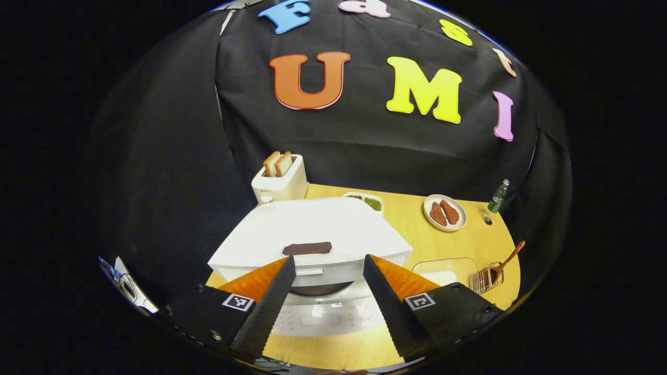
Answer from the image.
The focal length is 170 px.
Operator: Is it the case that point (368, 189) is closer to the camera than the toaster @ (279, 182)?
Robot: No.
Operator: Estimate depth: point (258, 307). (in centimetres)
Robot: Roughly 6.1cm from the viewpoint.
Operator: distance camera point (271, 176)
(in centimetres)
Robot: 47.2cm or so.
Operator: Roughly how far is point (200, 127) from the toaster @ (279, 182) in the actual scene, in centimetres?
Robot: About 46.9cm apart.
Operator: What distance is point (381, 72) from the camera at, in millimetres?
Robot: It's roughly 440mm from the lens.
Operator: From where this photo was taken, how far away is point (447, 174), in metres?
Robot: Around 0.638m.
